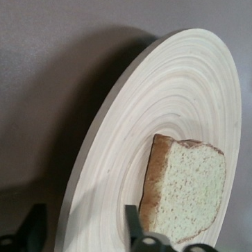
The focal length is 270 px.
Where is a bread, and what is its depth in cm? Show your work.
Position in the image: (189, 190)
Endpoints: (172, 241), (193, 140)
Span in pixels = √((193 - 172)² + (241 - 140)²) = 103 px
Physical span ≈ 10.8 cm
Distance from the camera = focal length · physical span / span in pixels = 270 · 10.8 / 103 = 28.3 cm
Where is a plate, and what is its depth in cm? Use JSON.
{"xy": [183, 96], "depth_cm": 26.6}
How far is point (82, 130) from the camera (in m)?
0.202
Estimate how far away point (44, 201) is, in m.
0.186
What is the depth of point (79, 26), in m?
0.182
